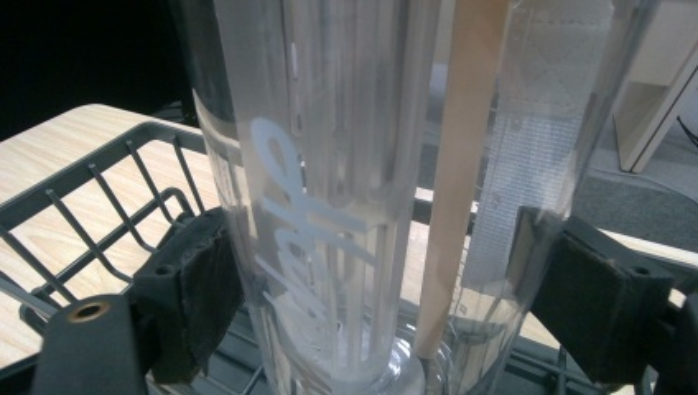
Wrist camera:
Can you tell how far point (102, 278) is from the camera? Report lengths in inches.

9.3in

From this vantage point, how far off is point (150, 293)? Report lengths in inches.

2.5in

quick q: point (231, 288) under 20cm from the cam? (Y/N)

Y

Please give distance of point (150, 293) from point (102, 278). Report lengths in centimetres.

21.9cm

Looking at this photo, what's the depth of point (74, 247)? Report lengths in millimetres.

258mm

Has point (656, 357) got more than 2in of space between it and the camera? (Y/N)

Y

